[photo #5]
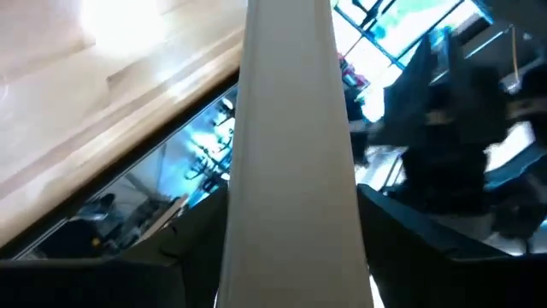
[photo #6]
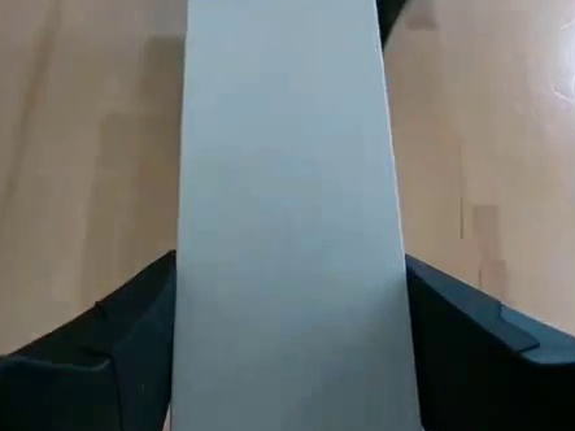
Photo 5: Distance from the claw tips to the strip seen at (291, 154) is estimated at three centimetres.
